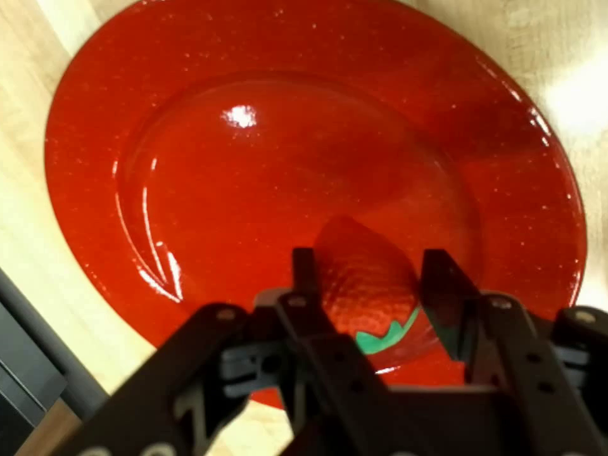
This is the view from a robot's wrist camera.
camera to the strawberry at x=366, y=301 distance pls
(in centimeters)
Roughly 15.8 centimeters.
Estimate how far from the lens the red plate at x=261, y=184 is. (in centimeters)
Roughly 23.3 centimeters.
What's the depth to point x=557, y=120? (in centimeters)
Roughly 18.3 centimeters.
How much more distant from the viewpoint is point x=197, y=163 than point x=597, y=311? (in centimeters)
Roughly 11.5 centimeters.
